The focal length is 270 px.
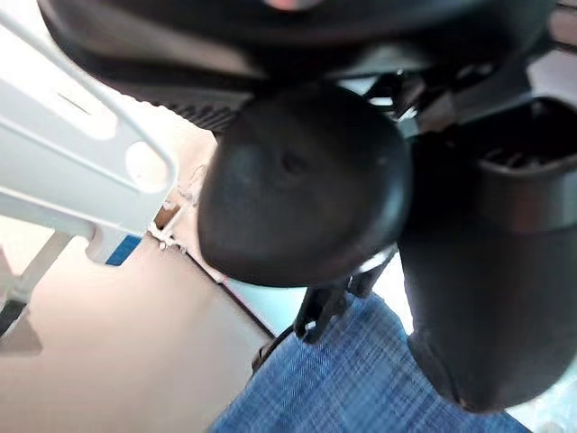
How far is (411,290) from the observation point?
7.1 cm

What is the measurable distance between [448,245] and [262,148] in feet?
0.155

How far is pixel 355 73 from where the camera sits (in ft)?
0.169

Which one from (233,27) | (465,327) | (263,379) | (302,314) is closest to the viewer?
(233,27)

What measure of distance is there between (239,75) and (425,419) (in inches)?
7.95

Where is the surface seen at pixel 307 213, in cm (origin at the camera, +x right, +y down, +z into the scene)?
(0.1, -0.3, 6.2)

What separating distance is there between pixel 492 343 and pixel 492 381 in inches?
0.41

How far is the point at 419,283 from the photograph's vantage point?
0.068 meters

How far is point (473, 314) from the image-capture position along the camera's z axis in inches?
2.43

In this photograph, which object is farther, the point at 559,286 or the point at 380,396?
the point at 380,396

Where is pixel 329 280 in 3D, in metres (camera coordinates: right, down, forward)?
(0.007, 0.013, 0.066)

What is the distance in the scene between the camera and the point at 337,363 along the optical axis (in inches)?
7.50

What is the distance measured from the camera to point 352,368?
18.5cm

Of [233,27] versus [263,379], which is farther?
[263,379]

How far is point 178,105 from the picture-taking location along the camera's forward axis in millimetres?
61

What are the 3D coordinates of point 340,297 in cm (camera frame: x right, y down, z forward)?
(2.0, 3.7, 14.0)

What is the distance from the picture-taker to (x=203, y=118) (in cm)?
6.8

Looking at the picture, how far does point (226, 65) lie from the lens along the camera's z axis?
0.048 meters

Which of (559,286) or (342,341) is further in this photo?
(342,341)

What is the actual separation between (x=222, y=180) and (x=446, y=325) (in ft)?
0.214

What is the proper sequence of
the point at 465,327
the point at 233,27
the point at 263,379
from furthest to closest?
the point at 263,379, the point at 465,327, the point at 233,27

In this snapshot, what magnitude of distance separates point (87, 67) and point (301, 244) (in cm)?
5.2

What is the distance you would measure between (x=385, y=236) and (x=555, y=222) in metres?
0.031
